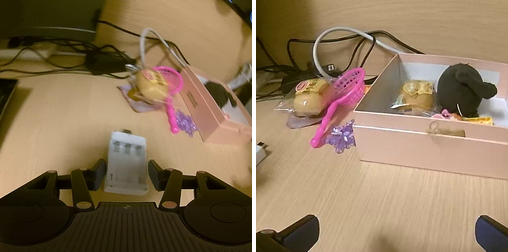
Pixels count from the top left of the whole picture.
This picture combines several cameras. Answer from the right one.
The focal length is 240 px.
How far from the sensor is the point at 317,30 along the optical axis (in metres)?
0.457

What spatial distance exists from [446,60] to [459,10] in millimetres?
96

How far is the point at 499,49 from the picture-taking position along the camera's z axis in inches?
14.48

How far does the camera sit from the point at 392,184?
245mm

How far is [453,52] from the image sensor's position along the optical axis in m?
0.402

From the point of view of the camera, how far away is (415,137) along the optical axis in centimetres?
23.6

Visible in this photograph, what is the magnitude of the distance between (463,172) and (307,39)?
0.413m

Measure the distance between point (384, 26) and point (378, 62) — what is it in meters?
0.074

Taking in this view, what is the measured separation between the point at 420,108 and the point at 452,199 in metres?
0.147

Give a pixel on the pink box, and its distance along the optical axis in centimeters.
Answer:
(447, 144), 23.0 centimeters

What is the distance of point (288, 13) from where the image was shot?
451 mm

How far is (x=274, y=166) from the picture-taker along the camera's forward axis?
11.31 inches

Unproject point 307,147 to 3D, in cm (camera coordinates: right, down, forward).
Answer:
(-10.1, 2.7, 31.3)

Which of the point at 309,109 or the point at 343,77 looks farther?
the point at 343,77

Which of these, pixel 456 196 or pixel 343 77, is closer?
pixel 456 196

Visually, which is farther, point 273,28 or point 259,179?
point 273,28

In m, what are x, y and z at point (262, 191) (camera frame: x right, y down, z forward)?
(-0.143, 0.074, 0.252)

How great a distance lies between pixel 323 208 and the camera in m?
0.226
